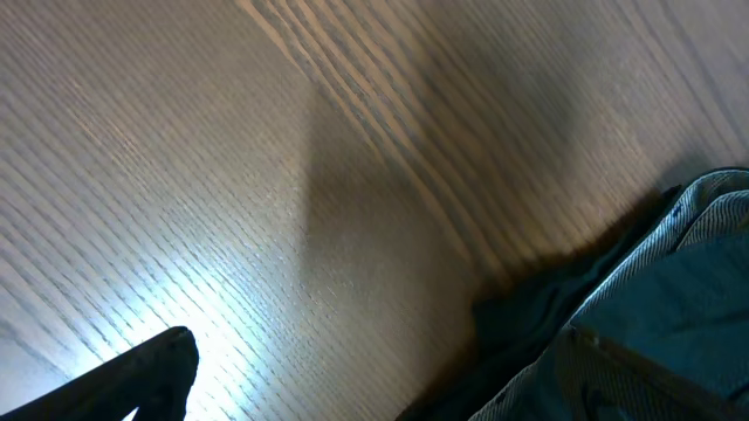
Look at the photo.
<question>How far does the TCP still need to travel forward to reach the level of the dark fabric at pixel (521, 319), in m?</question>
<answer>About 0.107 m.</answer>
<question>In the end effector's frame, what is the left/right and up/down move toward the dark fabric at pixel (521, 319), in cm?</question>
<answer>It's 8.7 cm right and 8.8 cm down.</answer>
